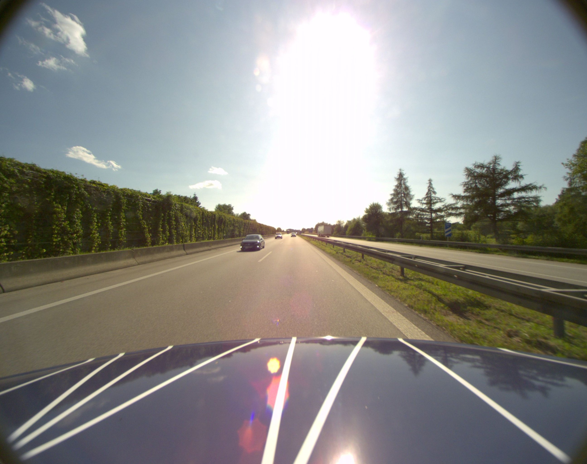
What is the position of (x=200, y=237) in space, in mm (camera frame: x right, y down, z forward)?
(-10091, 322, 22123)

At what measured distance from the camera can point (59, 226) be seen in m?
8.83

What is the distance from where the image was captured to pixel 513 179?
18685mm

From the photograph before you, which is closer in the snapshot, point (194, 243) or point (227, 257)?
point (227, 257)

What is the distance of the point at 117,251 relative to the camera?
11839mm

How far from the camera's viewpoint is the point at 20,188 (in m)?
7.57

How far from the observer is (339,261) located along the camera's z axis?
35.7ft

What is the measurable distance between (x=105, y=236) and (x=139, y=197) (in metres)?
3.35

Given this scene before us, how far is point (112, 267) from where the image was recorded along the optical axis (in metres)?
9.50

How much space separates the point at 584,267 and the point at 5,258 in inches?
975

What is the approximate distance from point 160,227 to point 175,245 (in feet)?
7.64

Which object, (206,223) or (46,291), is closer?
(46,291)

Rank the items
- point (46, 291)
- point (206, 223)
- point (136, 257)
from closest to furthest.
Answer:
point (46, 291) → point (136, 257) → point (206, 223)

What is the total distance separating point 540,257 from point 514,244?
4.78 m

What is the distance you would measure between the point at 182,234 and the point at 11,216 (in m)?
10.9

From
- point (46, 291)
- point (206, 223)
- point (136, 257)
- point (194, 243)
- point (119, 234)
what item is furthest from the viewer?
point (206, 223)

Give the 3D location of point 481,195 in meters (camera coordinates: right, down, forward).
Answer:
(16.90, -3.50, 18.68)

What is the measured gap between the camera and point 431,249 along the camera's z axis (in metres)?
20.2

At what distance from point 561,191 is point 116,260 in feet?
154

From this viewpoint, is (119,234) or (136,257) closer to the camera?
(136,257)

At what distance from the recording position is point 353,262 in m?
10.2

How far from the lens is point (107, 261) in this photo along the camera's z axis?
30.6 feet

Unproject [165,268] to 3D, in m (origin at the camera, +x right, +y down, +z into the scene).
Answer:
(-6.55, 1.74, 10.44)
